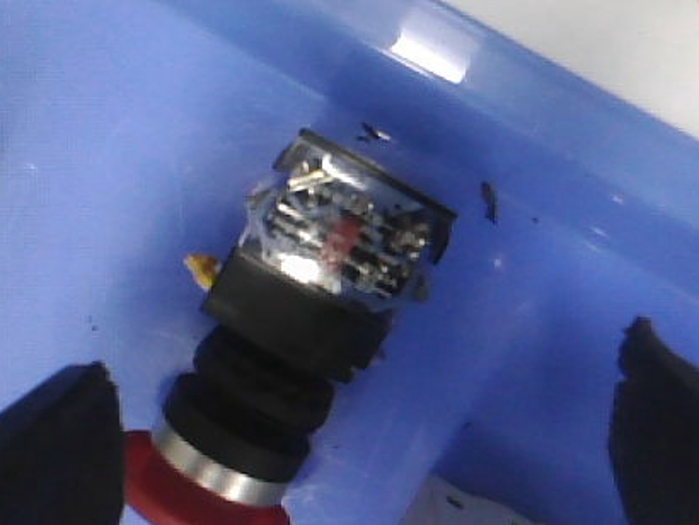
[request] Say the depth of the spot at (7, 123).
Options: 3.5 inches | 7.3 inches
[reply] 7.3 inches
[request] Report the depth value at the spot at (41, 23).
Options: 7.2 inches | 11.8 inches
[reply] 7.2 inches
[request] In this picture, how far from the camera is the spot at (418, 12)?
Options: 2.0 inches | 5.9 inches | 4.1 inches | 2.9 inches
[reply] 5.9 inches
